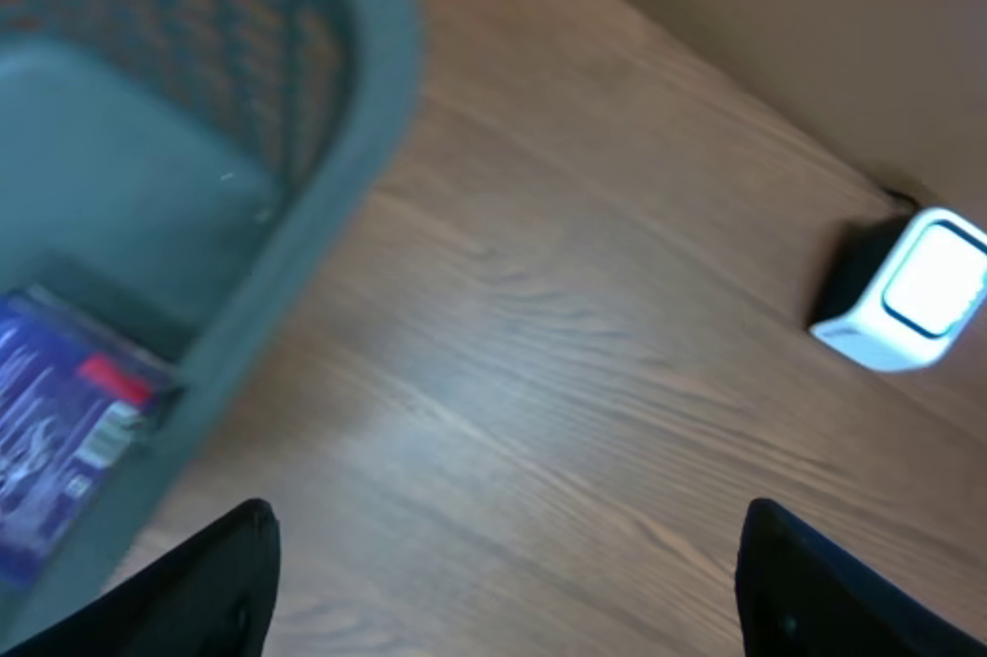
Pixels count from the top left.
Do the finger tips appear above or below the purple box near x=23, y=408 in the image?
below

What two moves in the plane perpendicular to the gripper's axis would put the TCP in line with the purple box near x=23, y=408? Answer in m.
0.250m to the left / 0.113m down

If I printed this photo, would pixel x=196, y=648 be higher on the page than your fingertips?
no

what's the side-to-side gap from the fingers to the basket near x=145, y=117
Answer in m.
0.231m to the left

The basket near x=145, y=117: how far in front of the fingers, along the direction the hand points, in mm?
about 346mm

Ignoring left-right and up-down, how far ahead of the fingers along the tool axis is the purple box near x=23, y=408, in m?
about 0.197m

